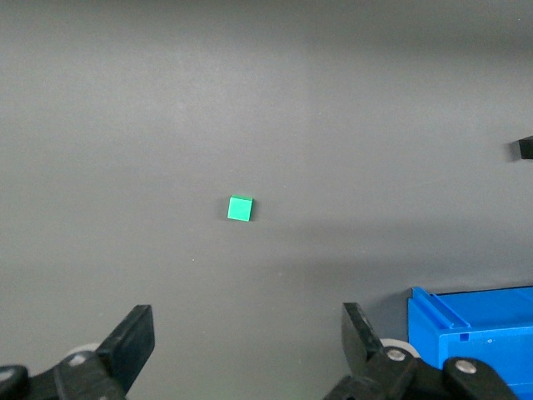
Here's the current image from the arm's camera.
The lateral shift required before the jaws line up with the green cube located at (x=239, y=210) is 4.1 centimetres left.
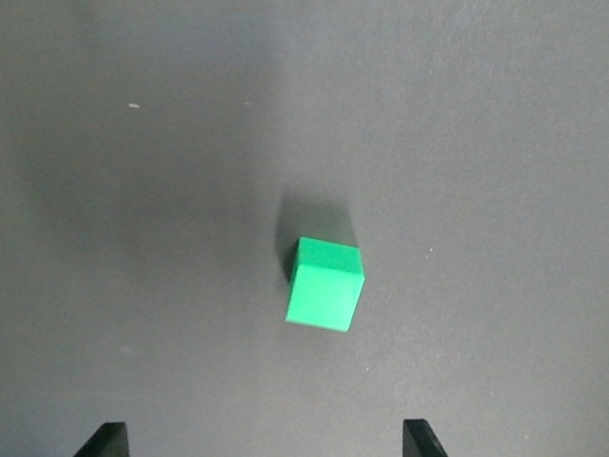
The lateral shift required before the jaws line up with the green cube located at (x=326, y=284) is 2.6 centimetres right.
